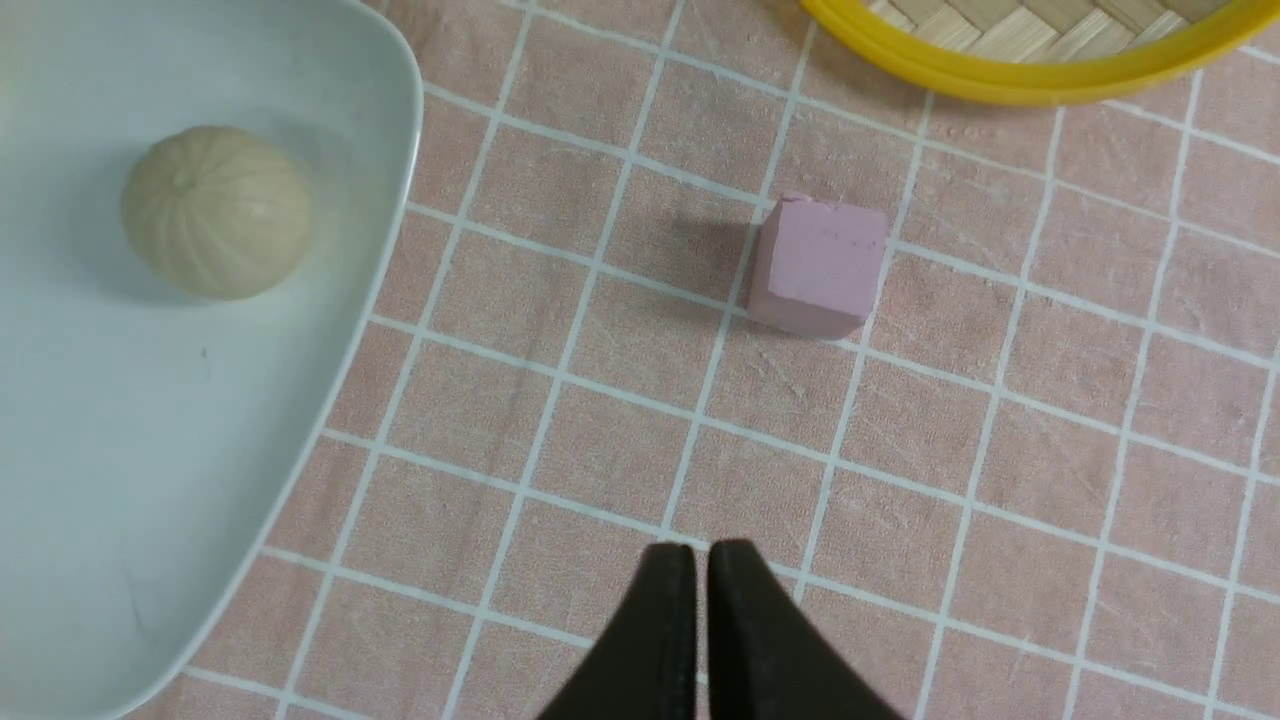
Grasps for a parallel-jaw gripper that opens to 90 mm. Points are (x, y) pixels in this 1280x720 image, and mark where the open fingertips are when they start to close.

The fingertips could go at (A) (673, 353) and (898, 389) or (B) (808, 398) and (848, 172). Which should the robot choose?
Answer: B

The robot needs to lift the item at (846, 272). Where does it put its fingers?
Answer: [[720, 263], [889, 294]]

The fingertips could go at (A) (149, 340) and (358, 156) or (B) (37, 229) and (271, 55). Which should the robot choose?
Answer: A

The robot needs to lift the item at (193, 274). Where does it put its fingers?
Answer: [[156, 317], [314, 138]]

